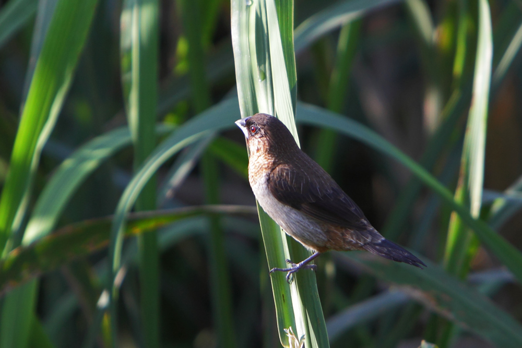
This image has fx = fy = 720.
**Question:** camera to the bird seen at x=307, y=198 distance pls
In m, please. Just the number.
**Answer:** 0.318

